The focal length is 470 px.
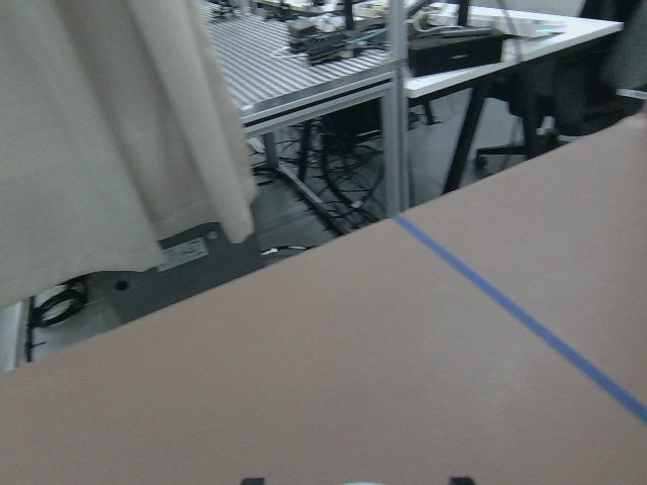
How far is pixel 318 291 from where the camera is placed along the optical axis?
433 mm

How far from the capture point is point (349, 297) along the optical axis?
419 millimetres

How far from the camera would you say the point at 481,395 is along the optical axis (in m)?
0.313

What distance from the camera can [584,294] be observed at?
1.212 ft

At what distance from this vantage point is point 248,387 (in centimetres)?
35.6

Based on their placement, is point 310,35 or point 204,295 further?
point 310,35

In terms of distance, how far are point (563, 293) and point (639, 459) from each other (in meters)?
0.141

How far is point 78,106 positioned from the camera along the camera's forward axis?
506 mm

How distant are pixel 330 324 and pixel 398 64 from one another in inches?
29.47

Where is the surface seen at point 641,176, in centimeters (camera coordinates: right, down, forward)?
(33.4, -7.2, 49.2)

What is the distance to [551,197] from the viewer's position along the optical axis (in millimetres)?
489

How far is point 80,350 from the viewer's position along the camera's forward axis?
16.92 inches

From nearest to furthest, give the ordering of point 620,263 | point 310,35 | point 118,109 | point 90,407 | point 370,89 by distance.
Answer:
point 90,407 → point 620,263 → point 118,109 → point 370,89 → point 310,35

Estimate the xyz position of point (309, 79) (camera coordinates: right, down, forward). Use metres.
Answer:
(-0.028, -0.340, 0.965)

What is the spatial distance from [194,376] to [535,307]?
10.83 inches

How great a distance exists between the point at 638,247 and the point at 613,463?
8.44 inches

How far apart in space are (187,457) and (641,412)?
11.46 inches

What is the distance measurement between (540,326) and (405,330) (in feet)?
0.329

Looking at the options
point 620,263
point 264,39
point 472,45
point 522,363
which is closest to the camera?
point 522,363

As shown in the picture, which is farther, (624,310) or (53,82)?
(53,82)

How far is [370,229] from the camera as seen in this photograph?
1.665ft

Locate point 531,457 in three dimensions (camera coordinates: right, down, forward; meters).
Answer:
(0.121, 0.125, 0.274)

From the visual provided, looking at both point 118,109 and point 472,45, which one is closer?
point 118,109
